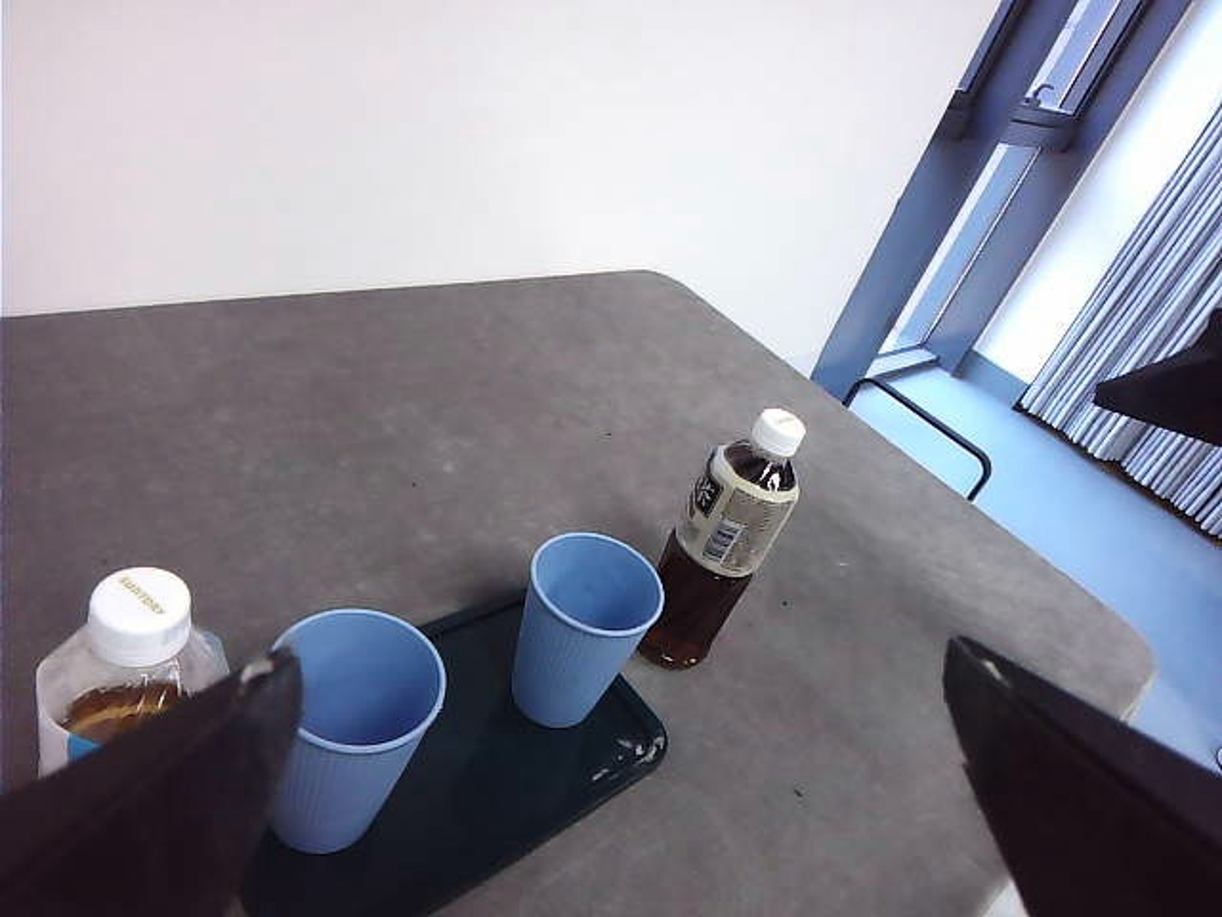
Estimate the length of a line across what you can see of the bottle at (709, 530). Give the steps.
Actual size ≈ 6.2 cm
Opposite edges: (681, 515), (762, 559)
Size in the image = √((762 − 681)² + (559 − 515)²) = 92 px
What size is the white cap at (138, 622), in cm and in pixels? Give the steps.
Actual size ≈ 3.3 cm
Opposite edges: (138, 568), (138, 665)
Size in the image = 665 − 568 = 97 px
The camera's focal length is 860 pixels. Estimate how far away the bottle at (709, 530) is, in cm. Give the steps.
Distance from the camera = focal length × actual size / size in the image = 860 × 6.2 / 92 = 58.0 cm
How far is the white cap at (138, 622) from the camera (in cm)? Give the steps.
Distance from the camera = focal length × actual size / size in the image = 860 × 3.3 / 97 = 29.3 cm
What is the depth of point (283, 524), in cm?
63.2
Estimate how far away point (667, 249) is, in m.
1.256
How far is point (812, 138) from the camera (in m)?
1.335
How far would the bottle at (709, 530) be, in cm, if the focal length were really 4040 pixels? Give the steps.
Distance from the camera = focal length × actual size / size in the image = 4040 × 6.2 / 92 = 272.3 cm
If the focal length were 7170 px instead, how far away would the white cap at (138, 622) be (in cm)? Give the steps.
Distance from the camera = focal length × actual size / size in the image = 7170 × 3.3 / 97 = 243.9 cm
